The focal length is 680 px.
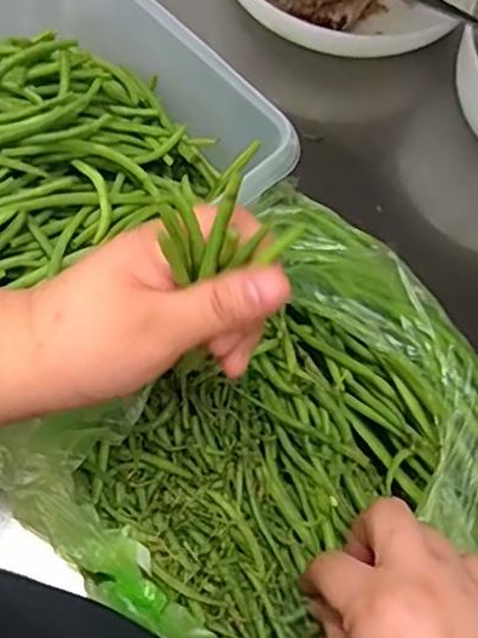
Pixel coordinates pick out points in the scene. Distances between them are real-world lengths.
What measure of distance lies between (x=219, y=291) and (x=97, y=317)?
4.9cm

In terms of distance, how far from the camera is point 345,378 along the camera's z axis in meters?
0.40

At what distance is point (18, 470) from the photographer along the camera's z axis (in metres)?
0.33

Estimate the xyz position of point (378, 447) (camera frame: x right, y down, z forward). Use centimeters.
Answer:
(7.8, 7.3, 39.5)

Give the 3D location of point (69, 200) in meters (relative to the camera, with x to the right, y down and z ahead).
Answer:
(-0.100, -0.070, 0.394)

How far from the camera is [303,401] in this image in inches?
16.00

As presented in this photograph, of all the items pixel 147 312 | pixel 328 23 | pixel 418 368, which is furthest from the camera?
pixel 328 23

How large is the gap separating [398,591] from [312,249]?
19.0 cm

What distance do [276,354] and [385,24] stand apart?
1.070 feet

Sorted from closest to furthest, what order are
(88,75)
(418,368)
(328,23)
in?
(418,368) < (88,75) < (328,23)

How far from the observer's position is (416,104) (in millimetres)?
603

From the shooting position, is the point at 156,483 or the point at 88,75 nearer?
the point at 156,483

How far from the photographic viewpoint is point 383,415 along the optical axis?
0.39 metres

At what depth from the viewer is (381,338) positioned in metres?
0.37

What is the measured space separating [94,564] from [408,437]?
18.1cm

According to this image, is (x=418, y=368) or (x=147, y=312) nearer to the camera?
(x=147, y=312)

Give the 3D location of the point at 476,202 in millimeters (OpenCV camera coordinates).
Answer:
(211, -104, 626)

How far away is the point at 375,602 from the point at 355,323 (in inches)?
5.58

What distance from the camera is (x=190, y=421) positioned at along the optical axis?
0.39m

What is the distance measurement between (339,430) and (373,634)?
0.14 m

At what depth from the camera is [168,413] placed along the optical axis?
38.3 centimetres

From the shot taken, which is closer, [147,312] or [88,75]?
[147,312]

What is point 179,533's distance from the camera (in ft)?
1.22
